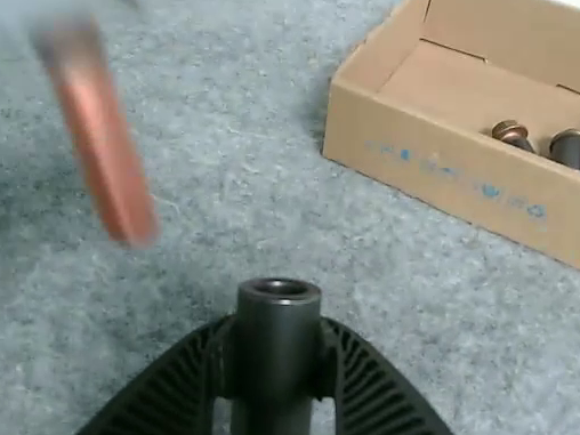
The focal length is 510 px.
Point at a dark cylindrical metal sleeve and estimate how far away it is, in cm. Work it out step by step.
Position in the image: (276, 331)
Edge pixels: (234, 362), (313, 369)
Span in pixels = √((313 − 234)² + (369 − 362)²) = 79 px
Real span ≈ 1.8 cm
Depth = focal length × real span ÷ span in pixels = 510 × 1.8 ÷ 79 = 11.6 cm
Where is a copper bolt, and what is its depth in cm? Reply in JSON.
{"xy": [89, 78], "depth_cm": 7.4}
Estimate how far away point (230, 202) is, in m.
0.264
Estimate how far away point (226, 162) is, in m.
0.282
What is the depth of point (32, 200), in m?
0.256
